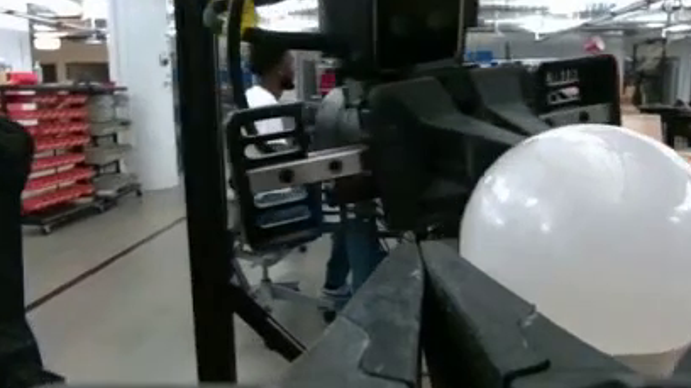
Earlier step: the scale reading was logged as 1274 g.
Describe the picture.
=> Black gripper fingers and a large, smooth white rounded object are in the foreground, with dark equipment, a person and red bins on shelves behind them.
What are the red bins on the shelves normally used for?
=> They are used for storing and sorting small parts or supplies.
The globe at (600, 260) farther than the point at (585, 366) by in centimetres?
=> 5.1 cm
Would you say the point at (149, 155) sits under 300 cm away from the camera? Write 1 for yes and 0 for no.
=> 0
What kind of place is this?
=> An indoor workshop or lab
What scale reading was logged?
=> 1274 g
